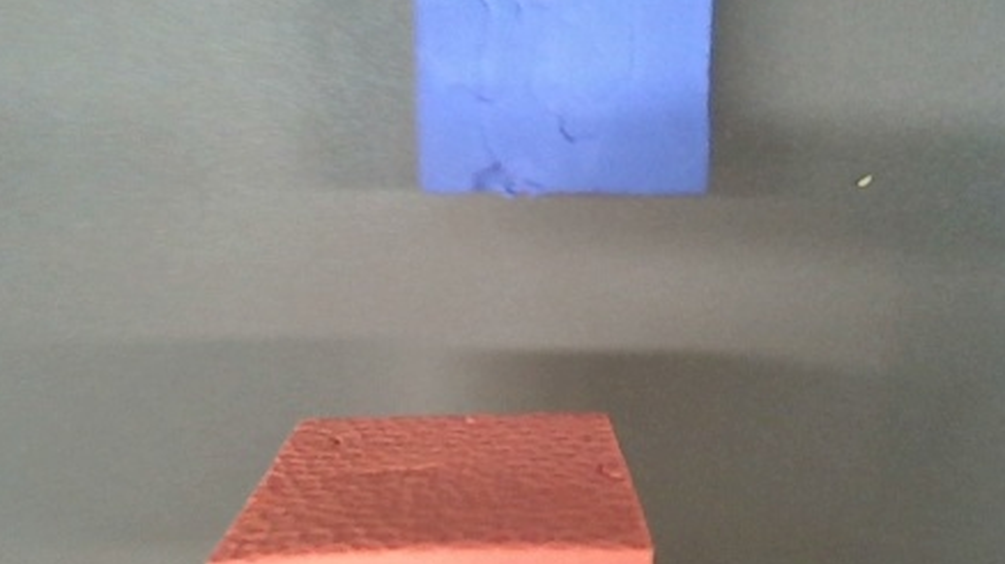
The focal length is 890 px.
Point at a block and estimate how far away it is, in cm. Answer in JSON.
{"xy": [562, 5], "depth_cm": 18.0}
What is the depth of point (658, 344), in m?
0.26
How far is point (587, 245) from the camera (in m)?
0.25
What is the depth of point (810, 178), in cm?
24.2
